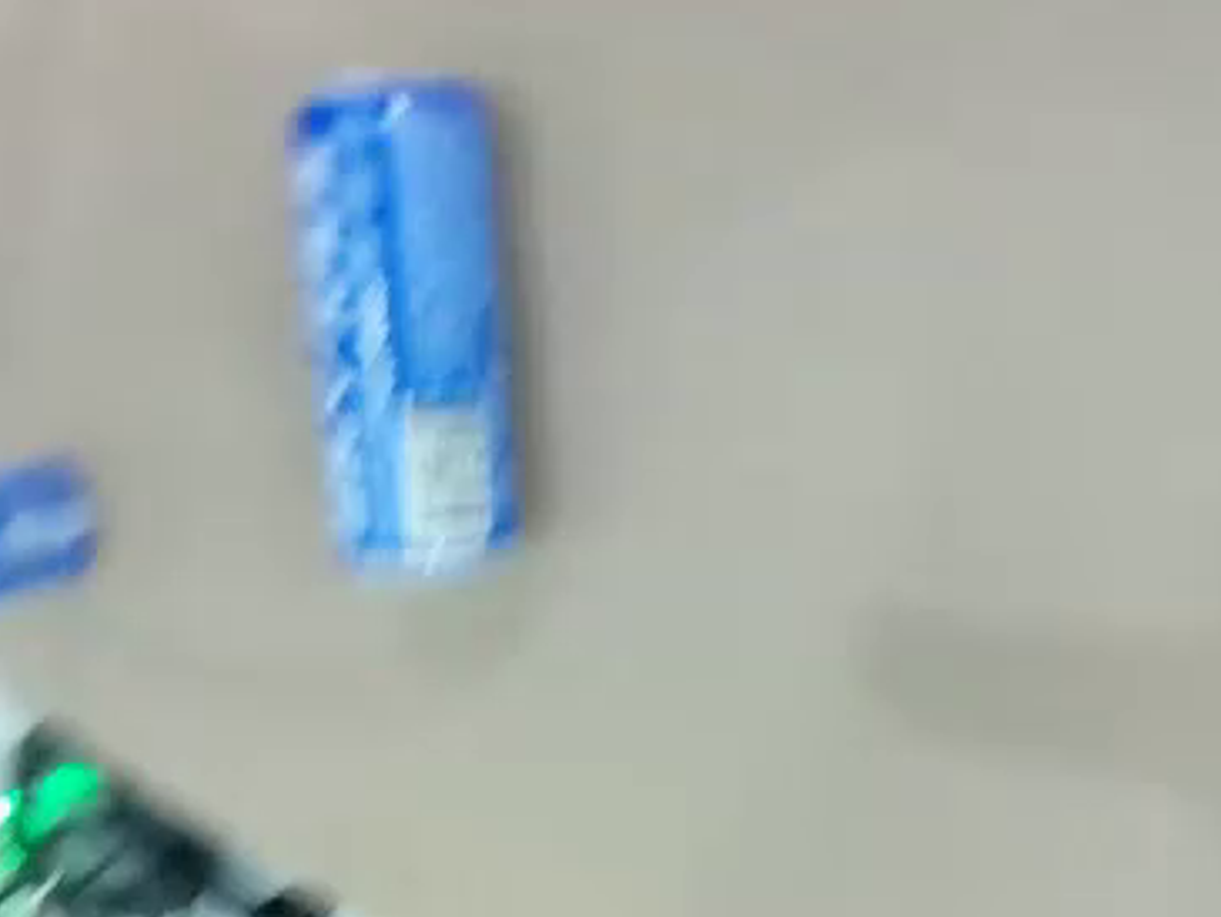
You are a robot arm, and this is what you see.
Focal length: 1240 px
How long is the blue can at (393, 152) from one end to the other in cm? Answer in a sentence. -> Physically, the blue can at (393, 152) is about 13.1 centimetres in length.
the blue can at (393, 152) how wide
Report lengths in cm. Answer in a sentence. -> The span of the blue can at (393, 152) from edge to edge is 5.2 centimetres.
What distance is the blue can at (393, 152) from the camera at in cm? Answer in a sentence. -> As far as I can tell, the blue can at (393, 152) is 29.8 centimetres from the camera.
